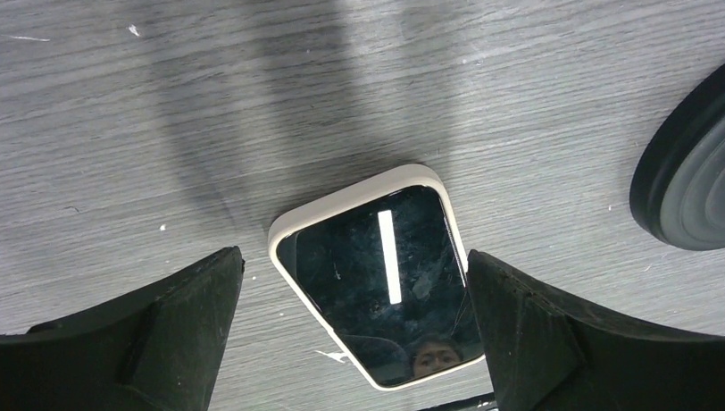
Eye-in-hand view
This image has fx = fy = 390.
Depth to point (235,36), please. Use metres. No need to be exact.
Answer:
approximately 0.11m
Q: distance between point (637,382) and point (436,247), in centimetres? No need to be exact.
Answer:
approximately 11cm
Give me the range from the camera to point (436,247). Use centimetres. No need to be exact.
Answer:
approximately 17cm
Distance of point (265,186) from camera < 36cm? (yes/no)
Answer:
yes
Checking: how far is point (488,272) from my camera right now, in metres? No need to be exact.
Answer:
approximately 0.12m
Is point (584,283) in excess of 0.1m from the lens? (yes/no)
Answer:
yes
